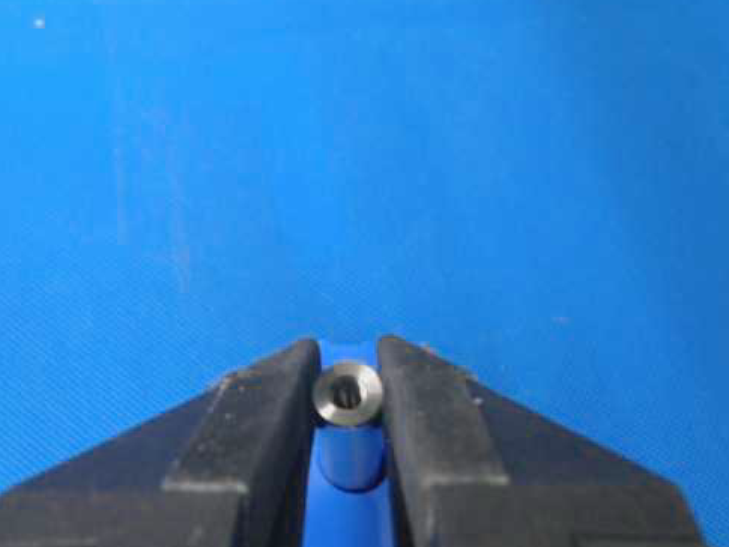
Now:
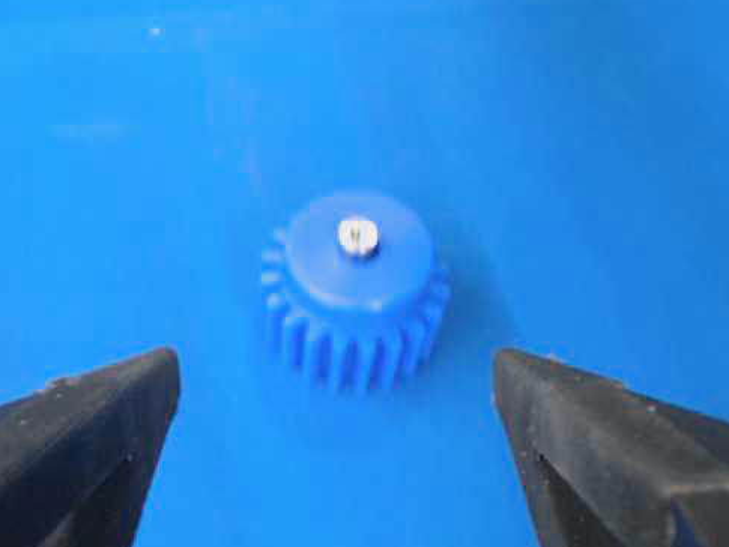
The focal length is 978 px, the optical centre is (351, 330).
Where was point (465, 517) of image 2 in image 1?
out of view
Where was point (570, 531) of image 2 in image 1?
on the gripper
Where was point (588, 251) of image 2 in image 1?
[691, 400]
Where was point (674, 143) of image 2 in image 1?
out of view
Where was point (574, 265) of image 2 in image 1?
[672, 424]
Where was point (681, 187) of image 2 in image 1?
out of view
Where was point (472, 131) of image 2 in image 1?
[515, 193]
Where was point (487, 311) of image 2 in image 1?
hidden
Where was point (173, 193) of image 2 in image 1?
[52, 303]
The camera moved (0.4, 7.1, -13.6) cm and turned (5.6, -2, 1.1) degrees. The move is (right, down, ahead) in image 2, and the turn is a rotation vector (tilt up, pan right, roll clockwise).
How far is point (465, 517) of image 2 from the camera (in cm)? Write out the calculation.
Same point in image 1: out of view, so can't triangulate
Estimated depth: about 31.5 cm
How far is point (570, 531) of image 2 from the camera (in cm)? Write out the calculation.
Same point in image 1: it moves with the camera, so can't triangulate
Estimated depth: about 13.3 cm
